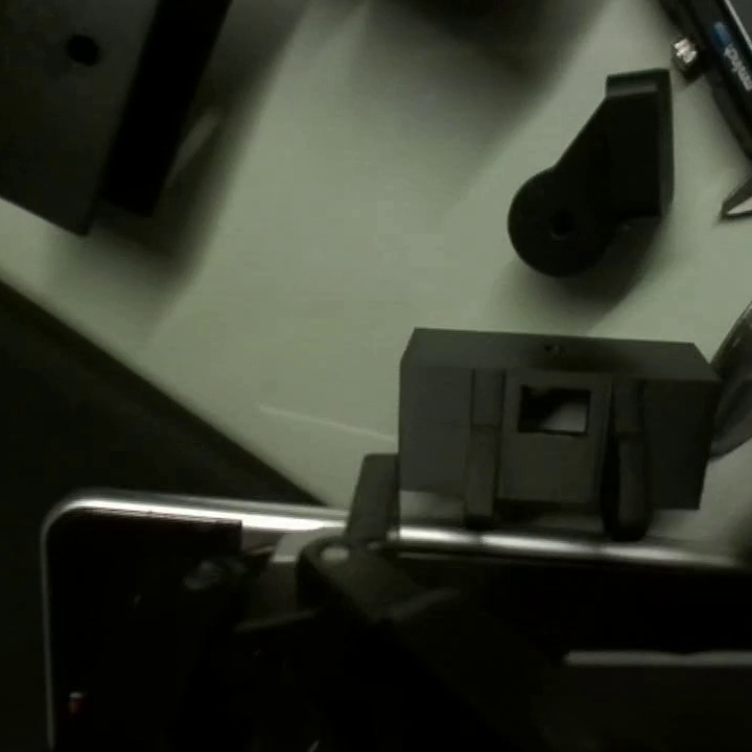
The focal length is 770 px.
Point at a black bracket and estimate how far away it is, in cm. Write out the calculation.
Position in the image: (606, 172)
Endpoints: (537, 270), (671, 101)
Span in the image = sqrt((671 - 537)^2 + (270 - 101)^2) = 216 px
True span ≈ 4.5 cm
Depth = focal length * true span / span in the image = 770 * 4.5 / 216 = 16.0 cm
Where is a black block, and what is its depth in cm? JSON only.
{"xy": [554, 470], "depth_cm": 15.9}
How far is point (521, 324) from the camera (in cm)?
21.3
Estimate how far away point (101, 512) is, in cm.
20.3
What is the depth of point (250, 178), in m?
0.20
